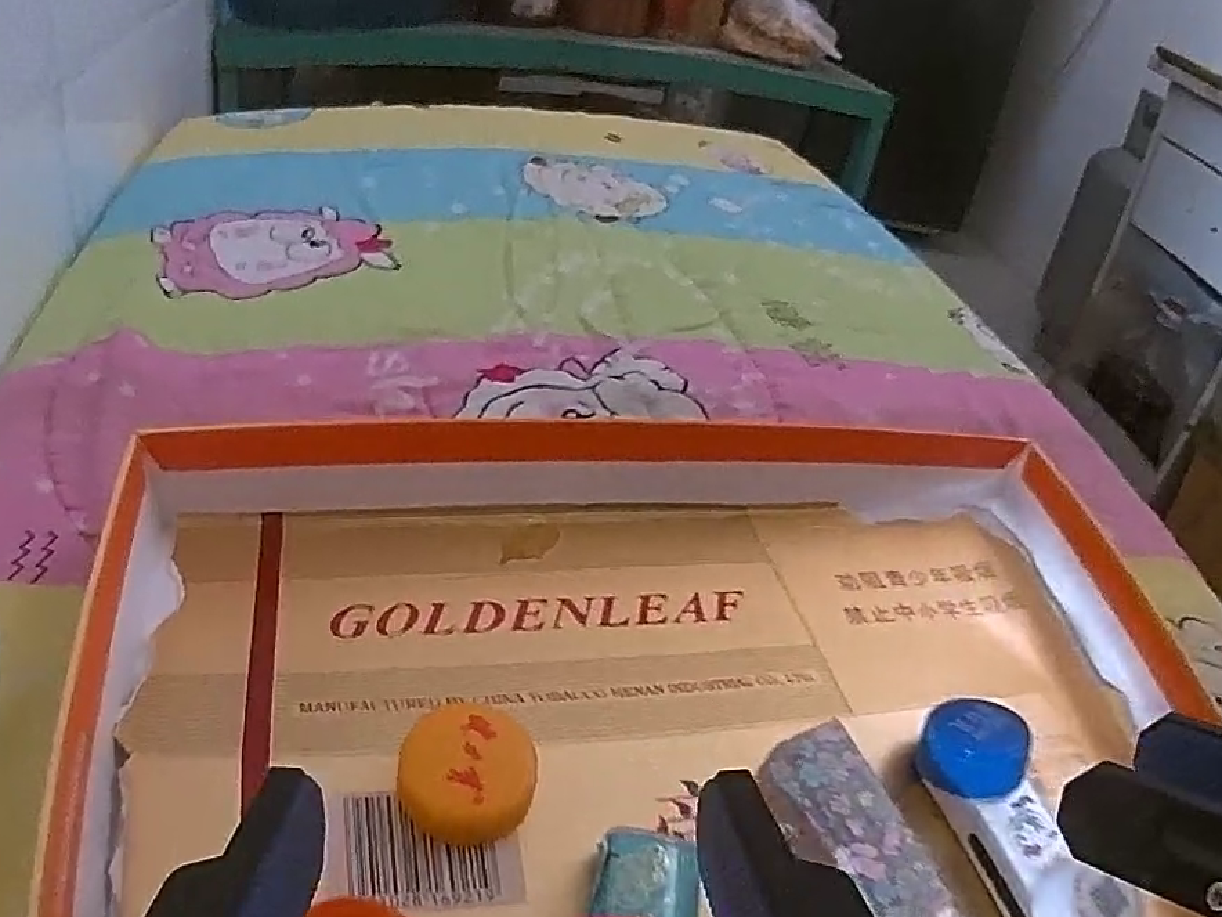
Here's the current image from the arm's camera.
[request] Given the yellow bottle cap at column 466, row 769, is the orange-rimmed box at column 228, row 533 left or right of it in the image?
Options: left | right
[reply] left
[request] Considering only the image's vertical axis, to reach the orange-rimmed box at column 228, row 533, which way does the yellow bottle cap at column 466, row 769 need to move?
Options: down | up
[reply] up
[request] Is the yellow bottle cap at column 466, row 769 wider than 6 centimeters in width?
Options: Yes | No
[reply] No
